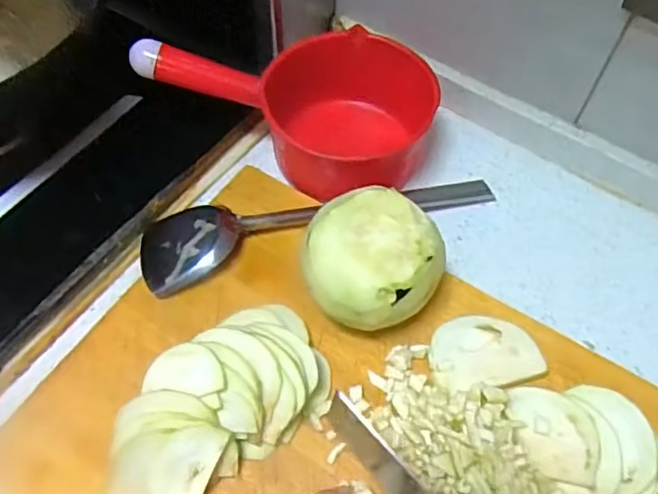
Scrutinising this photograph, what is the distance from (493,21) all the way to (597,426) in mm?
437

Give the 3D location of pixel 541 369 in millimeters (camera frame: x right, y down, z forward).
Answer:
(171, 98, 492)

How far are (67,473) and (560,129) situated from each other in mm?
541

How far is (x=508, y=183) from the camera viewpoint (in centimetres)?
63.3

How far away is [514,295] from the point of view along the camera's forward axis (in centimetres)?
56.7

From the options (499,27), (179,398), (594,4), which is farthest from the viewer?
(499,27)

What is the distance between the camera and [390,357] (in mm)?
497

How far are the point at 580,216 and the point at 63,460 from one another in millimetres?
513

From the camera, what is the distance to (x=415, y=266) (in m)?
0.456

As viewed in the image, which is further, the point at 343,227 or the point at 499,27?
the point at 499,27

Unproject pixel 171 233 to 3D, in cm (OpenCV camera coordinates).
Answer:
(-14.4, -1.2, 55.8)

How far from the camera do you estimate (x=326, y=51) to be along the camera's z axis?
59.7 centimetres

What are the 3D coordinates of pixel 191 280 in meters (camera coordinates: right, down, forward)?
(-0.119, 0.029, 0.528)

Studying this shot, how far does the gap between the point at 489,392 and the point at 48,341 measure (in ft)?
1.221

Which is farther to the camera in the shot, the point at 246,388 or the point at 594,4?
the point at 594,4

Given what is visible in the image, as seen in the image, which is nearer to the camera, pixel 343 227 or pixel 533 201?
pixel 343 227

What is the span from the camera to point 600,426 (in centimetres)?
44.7

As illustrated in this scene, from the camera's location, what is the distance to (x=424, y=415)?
0.455m

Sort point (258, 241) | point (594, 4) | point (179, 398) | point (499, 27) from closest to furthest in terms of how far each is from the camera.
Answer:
point (179, 398), point (258, 241), point (594, 4), point (499, 27)

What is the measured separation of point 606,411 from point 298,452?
23.2cm

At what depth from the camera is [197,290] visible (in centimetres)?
53.1

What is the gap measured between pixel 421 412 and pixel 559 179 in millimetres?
318

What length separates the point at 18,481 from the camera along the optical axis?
44.6 centimetres
